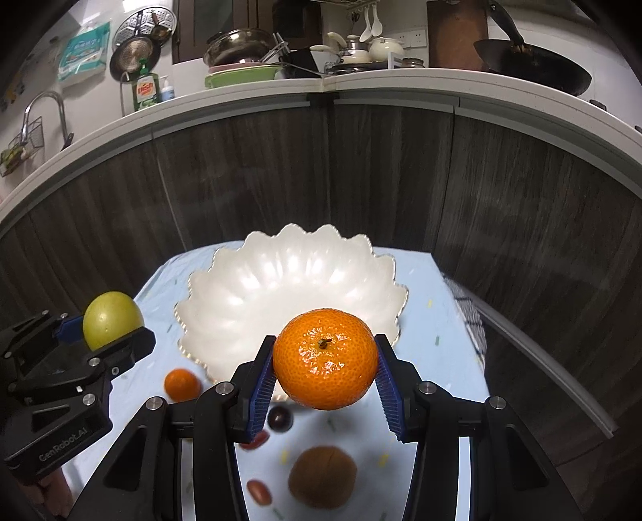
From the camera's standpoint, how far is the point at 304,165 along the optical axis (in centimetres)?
62.8

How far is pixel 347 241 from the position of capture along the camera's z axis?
1.236ft

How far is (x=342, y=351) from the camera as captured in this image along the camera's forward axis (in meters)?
0.091

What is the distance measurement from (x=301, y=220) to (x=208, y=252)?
32.2 centimetres

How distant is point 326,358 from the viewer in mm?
89

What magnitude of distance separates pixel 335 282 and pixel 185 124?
47.2cm

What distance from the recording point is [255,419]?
2.81 inches

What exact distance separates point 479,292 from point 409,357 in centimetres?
23.1

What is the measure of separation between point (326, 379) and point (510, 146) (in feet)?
1.250

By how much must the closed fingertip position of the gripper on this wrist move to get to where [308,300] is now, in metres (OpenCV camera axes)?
(-0.026, -0.002, 0.233)

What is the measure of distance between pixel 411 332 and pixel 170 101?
2.021 feet

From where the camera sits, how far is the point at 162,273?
0.425 m

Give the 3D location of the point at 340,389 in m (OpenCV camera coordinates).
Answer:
(0.006, 0.043, 0.087)

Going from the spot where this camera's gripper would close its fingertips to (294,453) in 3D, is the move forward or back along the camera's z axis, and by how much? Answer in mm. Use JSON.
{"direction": "forward", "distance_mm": 71}

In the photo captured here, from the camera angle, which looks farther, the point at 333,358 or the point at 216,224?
the point at 216,224

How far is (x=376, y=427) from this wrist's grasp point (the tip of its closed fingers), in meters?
0.156

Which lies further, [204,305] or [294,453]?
[204,305]

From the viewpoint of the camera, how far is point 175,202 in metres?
0.490

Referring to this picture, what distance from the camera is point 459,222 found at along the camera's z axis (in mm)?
387

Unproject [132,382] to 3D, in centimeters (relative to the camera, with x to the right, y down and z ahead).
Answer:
(-26.9, 14.7, 24.4)

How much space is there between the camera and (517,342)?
343mm

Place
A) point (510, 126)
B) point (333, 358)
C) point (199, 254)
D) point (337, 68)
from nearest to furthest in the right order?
point (333, 358) → point (510, 126) → point (199, 254) → point (337, 68)

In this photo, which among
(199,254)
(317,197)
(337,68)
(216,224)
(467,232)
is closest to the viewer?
(467,232)

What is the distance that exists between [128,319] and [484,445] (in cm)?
18.2

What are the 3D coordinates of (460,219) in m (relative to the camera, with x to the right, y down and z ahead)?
(0.238, -0.101, 0.383)

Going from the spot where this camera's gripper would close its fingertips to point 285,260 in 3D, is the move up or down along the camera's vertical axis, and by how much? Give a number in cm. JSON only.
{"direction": "up", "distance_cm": 6.3}

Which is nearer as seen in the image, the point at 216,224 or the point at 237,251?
the point at 237,251
